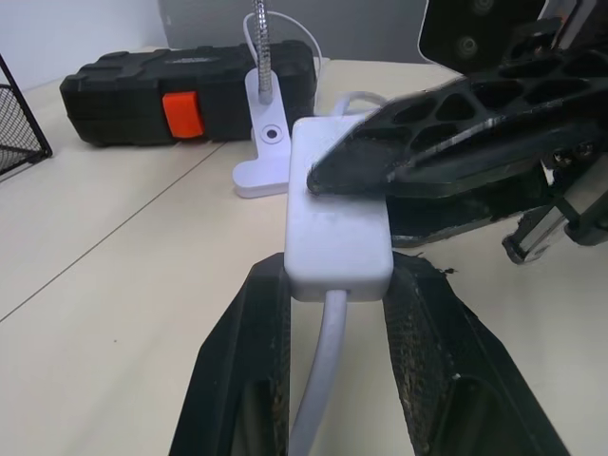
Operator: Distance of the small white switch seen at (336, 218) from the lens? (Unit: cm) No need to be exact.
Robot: 9 centimeters
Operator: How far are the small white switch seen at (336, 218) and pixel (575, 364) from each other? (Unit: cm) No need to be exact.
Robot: 15 centimeters
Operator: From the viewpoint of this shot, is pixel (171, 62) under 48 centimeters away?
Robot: yes
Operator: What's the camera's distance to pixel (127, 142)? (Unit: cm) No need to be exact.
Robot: 37 centimeters
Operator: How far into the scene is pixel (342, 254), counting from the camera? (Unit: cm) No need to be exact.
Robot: 8 centimeters
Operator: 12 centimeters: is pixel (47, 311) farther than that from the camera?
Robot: yes
